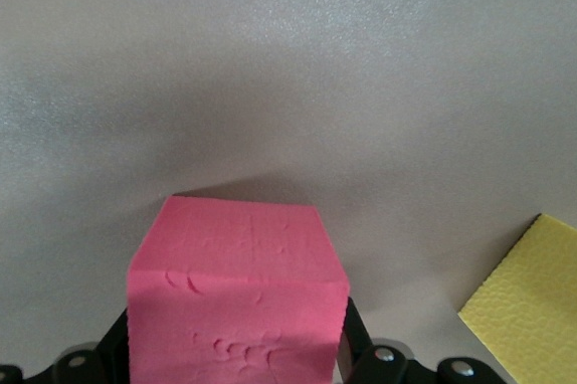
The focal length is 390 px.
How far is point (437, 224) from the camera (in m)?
0.170
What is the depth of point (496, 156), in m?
0.163
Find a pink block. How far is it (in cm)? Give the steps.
Location: (237, 283)
Edges: (128, 303), (346, 303)
Span in pixels = 346 - 128 = 218 px
Physical span: about 6.1 cm
Distance from the camera = focal length * physical span / span in pixels = 390 * 6.1 / 218 = 10.9 cm
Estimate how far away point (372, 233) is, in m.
0.170
